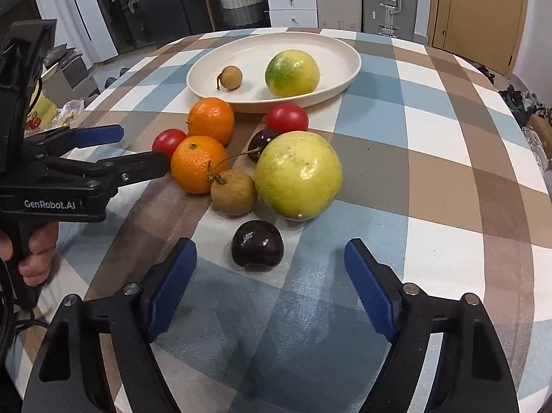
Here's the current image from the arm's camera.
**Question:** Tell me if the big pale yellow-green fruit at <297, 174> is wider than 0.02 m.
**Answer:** yes

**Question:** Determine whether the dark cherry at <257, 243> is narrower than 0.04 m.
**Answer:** yes

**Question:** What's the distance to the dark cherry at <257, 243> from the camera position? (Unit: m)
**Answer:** 0.111

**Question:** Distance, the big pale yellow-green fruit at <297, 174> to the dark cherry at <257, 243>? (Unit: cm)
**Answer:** 3.8

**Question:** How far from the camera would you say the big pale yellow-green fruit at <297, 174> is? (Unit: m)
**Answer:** 0.108

